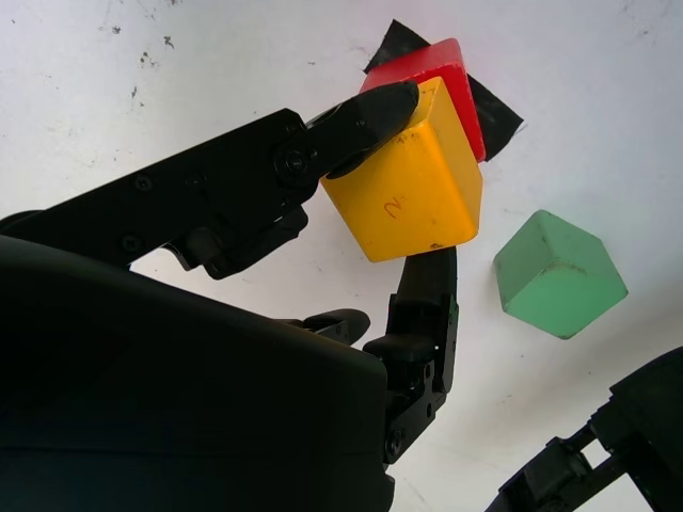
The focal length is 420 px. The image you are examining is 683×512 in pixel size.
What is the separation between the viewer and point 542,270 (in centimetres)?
22.2

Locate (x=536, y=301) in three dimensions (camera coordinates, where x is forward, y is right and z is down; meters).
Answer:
(0.235, 0.104, 0.025)

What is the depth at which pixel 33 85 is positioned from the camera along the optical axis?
0.260 meters

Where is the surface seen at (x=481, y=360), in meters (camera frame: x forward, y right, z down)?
(0.345, 0.108, 0.085)

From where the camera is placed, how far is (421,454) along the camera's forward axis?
45.6 cm

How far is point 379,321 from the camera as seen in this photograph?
33.8 cm

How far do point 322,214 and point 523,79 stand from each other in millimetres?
143

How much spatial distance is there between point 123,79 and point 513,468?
491mm

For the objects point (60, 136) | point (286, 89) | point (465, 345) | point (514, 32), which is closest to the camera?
point (514, 32)

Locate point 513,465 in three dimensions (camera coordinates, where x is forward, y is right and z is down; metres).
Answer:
(0.436, 0.171, 0.219)

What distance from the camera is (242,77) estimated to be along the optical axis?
235 mm

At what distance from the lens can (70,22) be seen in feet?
0.764

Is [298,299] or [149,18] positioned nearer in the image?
[149,18]

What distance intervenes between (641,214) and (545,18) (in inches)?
5.04

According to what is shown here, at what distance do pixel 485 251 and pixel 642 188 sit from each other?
94 mm

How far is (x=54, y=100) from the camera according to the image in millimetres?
264

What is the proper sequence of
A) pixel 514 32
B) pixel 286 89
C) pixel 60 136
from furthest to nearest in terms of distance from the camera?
pixel 60 136
pixel 286 89
pixel 514 32

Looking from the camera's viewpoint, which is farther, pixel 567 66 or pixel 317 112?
pixel 317 112

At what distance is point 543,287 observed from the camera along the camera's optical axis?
0.228m

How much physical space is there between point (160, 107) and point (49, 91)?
74mm

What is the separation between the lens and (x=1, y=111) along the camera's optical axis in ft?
0.906

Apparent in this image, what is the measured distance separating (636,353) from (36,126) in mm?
455

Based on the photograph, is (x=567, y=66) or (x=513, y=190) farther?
(x=513, y=190)
